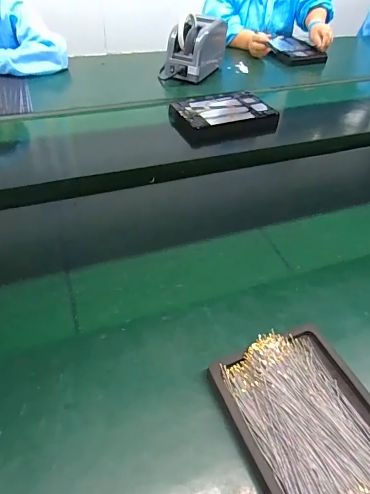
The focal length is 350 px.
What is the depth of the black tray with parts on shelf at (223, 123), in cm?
91.3
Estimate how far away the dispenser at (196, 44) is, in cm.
104.8
